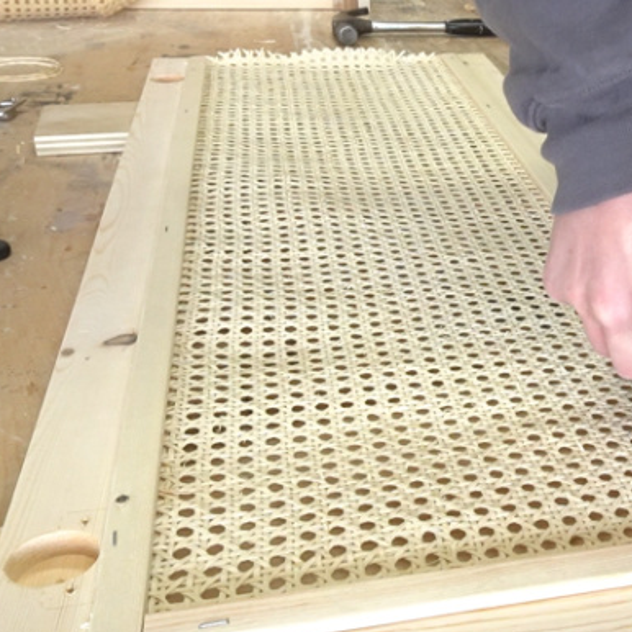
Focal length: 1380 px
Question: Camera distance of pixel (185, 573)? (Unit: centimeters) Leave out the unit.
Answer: 74.8

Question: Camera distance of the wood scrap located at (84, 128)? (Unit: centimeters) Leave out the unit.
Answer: 137.5

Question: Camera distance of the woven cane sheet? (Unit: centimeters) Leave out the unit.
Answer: 94.0

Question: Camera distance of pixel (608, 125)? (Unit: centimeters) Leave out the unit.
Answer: 78.3

